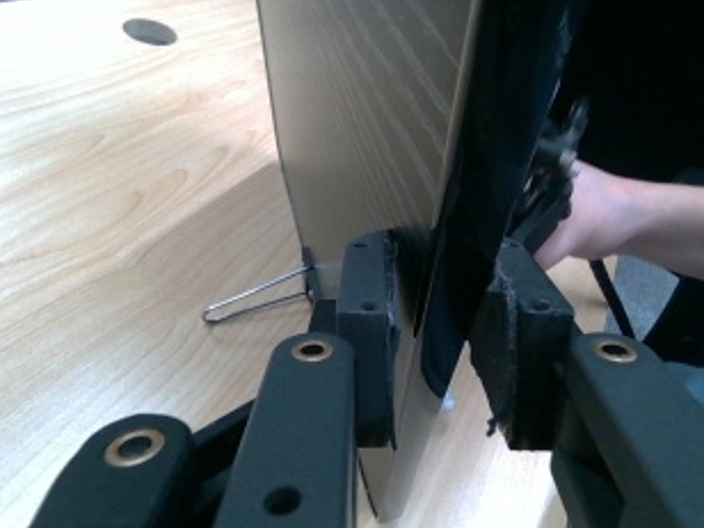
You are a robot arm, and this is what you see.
sensor-to-surface at (250, 293) distance	32.9 centimetres.
greater camera distance (the surface at (664, 401), the surface at (296, 261))	The surface at (296, 261).
camera depth of the surface at (81, 245)	31.5 centimetres.
estimated depth of the surface at (353, 202)	17.5 centimetres.
direct distance the surface at (120, 410)–the surface at (81, 245)	11.4 centimetres.
the surface at (492, 373) distance from viewpoint	8.8 centimetres.
